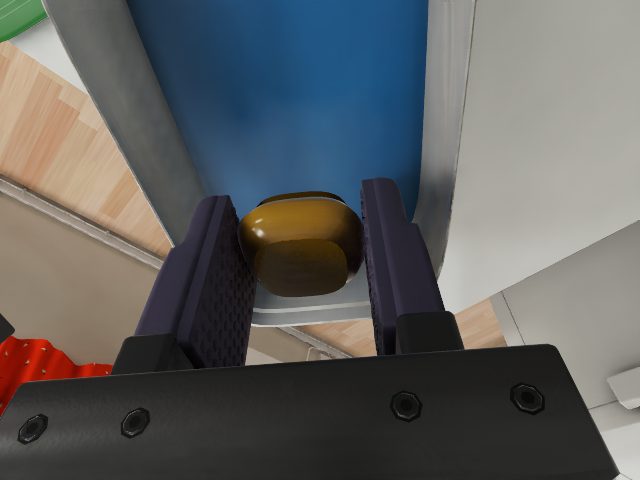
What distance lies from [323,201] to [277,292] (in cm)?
3.3

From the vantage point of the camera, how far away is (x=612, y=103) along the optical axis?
0.756 ft

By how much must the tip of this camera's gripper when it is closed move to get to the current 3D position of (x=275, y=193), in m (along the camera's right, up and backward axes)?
(-0.015, 0.019, -0.050)

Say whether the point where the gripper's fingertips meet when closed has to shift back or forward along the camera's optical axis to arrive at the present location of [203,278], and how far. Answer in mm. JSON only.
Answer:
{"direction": "back", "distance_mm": 36}

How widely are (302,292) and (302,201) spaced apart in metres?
0.030

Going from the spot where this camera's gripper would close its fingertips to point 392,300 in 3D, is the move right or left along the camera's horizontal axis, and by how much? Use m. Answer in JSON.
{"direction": "right", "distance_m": 0.021}

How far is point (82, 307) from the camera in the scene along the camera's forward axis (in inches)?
52.51

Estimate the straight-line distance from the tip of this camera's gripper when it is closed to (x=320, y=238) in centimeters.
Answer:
2.1

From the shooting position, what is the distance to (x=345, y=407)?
6.0 cm

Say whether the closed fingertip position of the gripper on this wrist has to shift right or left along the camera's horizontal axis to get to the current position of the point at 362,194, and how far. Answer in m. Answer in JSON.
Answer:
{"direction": "right", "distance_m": 0.018}

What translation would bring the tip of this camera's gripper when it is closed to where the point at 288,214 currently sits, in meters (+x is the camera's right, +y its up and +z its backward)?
(-0.004, 0.005, 0.021)

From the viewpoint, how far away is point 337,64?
142 mm

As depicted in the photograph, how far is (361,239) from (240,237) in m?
0.036

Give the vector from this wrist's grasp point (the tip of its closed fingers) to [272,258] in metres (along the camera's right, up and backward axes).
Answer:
(-0.008, -0.008, 0.018)

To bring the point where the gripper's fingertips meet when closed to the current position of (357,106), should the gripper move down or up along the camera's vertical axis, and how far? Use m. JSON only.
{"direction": "up", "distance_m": 0.049}

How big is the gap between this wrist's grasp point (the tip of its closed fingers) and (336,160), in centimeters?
5.1

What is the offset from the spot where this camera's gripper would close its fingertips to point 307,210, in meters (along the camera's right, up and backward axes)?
(0.002, 0.006, 0.021)

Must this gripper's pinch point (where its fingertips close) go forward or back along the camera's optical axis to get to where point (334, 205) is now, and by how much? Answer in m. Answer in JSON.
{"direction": "back", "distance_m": 0.020}

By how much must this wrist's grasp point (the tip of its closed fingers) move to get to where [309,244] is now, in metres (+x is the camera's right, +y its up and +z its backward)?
(0.002, -0.004, 0.022)

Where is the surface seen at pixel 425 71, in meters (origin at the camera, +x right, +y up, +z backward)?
(0.038, 0.061, -0.143)
